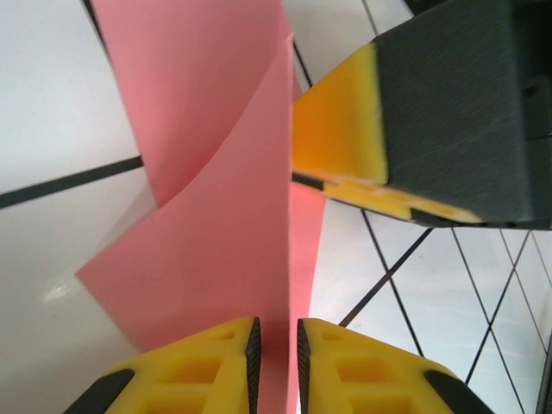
The z-distance from the camera to the surface at x=529, y=235 is 39.9 centimetres.
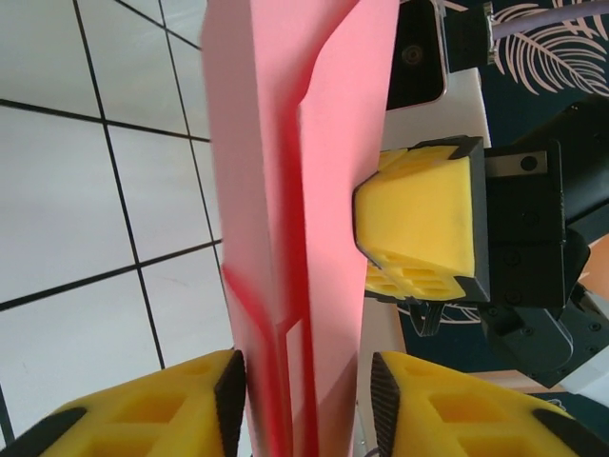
The z-distance from the camera to the surface at x=452, y=194 is 10.2 centimetres.
